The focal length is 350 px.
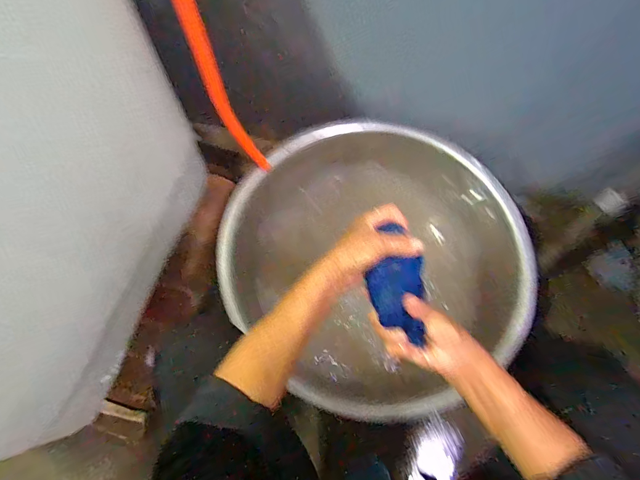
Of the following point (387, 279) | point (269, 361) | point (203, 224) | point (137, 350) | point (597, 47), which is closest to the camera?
point (269, 361)

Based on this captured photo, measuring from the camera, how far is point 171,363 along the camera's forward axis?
82.4 centimetres

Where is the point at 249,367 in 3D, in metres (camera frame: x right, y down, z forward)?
(-0.069, 0.125, 0.340)

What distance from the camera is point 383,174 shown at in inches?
35.45

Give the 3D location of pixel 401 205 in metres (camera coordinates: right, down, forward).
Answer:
(0.213, -0.090, 0.911)

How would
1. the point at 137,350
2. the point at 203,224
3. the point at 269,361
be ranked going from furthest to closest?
the point at 203,224 → the point at 137,350 → the point at 269,361

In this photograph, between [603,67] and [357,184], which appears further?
[357,184]

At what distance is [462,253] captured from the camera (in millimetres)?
864

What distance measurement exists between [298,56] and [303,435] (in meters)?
0.774

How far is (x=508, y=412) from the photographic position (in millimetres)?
377

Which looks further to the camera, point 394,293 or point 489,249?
point 489,249

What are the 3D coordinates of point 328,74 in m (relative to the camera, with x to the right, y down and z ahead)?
(0.020, -0.394, 0.827)

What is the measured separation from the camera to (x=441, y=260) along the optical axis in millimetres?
873

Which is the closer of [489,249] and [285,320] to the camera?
[285,320]

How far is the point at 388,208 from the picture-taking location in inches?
17.89

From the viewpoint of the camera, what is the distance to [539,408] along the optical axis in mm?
375

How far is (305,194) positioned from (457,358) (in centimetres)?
57.7

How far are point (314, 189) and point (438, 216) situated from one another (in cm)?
32.6

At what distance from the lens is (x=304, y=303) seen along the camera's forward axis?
1.267 feet

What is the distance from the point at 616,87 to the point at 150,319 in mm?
1068

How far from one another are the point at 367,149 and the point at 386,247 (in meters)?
0.521

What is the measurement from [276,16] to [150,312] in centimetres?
71.1

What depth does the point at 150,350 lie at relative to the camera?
2.634ft
